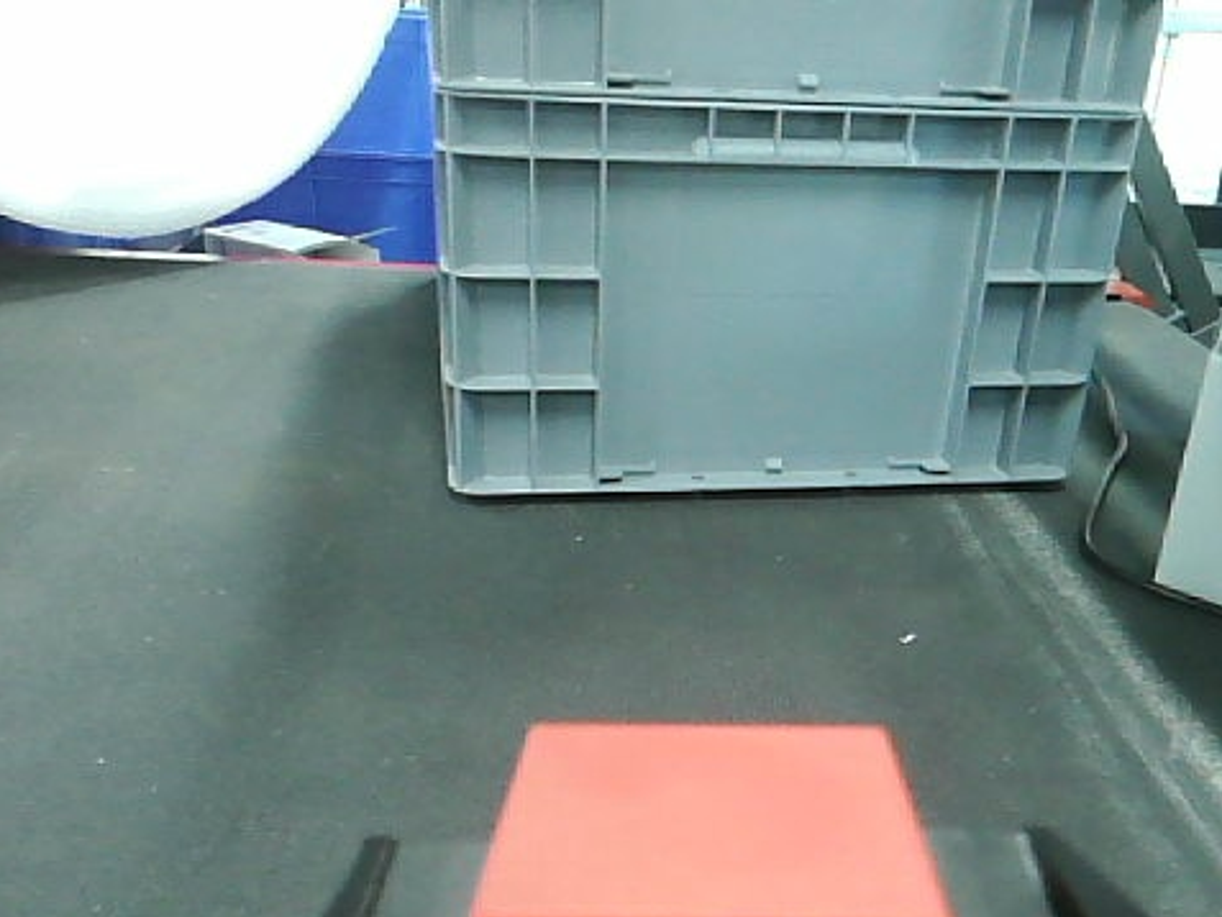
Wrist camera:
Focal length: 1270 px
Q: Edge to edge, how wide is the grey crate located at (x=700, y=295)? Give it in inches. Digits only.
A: 8.8
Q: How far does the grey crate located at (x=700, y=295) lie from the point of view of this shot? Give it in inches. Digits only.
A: 29.5
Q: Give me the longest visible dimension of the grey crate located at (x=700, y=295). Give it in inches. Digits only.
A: 15.6
